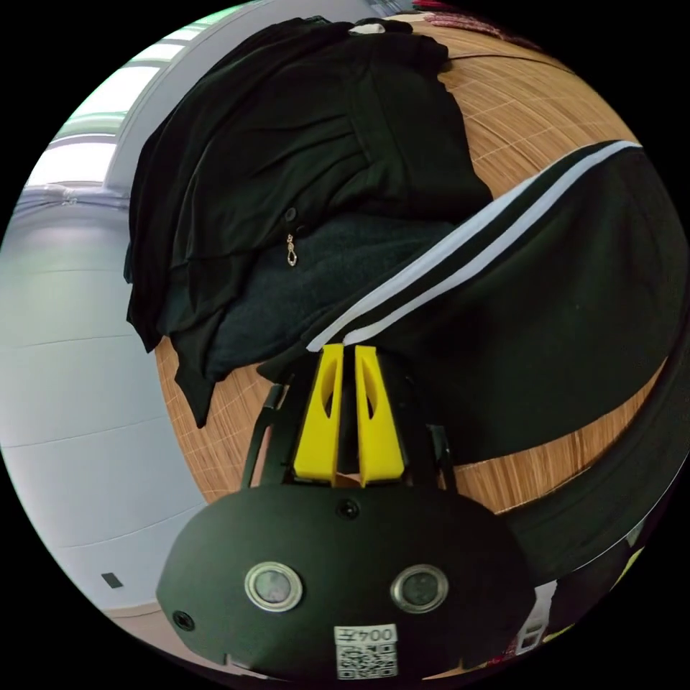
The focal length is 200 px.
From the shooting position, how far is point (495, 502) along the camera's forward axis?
17.3cm

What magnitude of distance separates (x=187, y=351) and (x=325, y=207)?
34.3 cm

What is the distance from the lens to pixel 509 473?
169 mm

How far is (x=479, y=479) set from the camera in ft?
0.615

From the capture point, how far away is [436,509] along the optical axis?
4.4 centimetres

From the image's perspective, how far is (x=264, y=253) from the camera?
214mm

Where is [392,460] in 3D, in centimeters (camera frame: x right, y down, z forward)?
(1.5, 3.9, 6.5)

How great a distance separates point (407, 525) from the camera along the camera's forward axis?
1.62 inches

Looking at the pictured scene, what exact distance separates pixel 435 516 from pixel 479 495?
243 mm

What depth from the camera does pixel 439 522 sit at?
41 mm

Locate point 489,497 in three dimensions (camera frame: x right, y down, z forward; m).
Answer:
(0.177, 0.184, 0.179)

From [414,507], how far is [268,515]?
4.0cm

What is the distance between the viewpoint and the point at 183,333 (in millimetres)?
307

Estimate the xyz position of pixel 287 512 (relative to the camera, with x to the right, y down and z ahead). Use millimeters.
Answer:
(-17, 44, 44)

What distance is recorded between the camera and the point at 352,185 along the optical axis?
0.142 metres

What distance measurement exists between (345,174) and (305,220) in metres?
0.058

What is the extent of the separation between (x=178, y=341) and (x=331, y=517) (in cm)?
44.4

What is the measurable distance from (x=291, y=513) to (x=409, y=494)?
0.033 m
